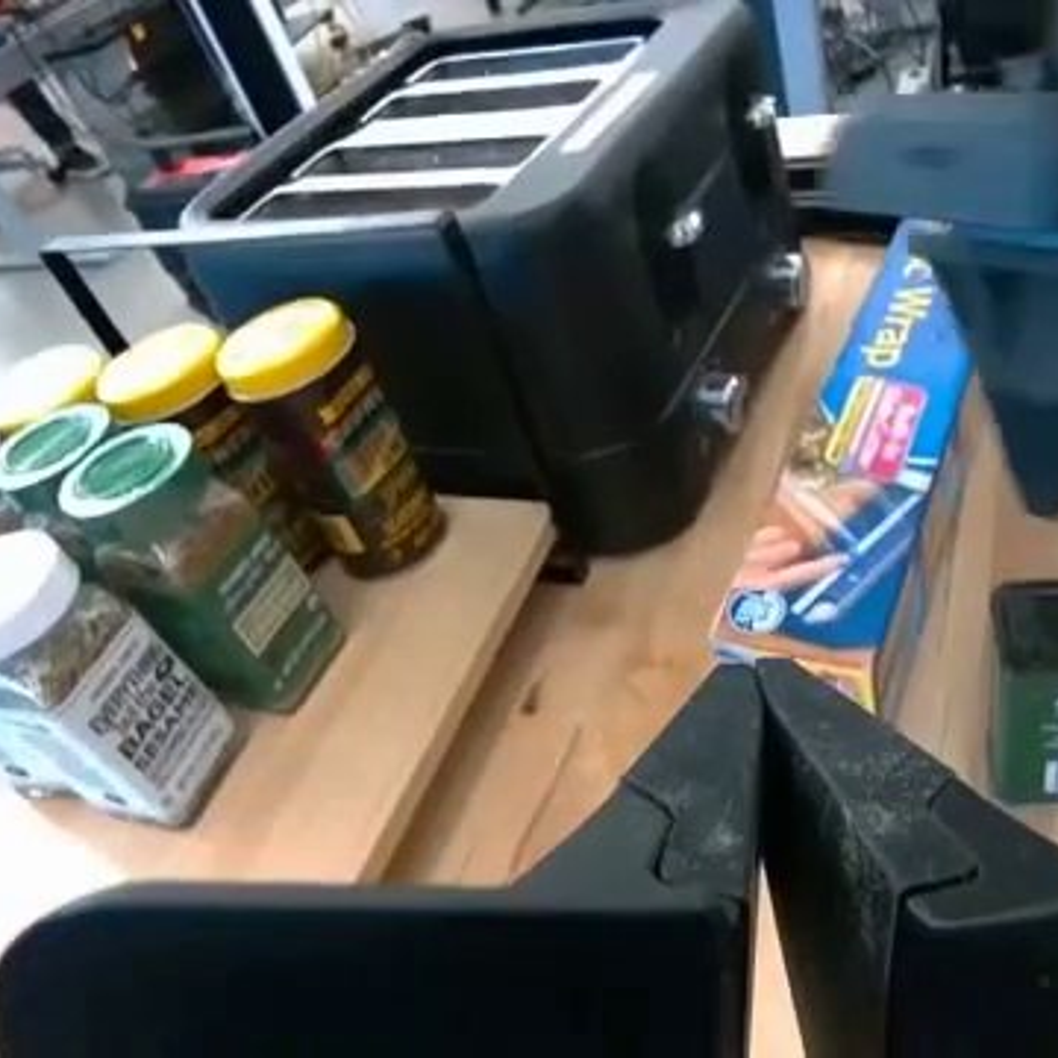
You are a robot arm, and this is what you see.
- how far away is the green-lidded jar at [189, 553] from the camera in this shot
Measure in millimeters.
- 309 millimeters
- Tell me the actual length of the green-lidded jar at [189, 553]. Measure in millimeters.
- 114 millimeters
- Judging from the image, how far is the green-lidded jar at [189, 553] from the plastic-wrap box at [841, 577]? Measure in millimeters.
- 217 millimeters
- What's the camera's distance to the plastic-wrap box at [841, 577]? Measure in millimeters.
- 328 millimeters
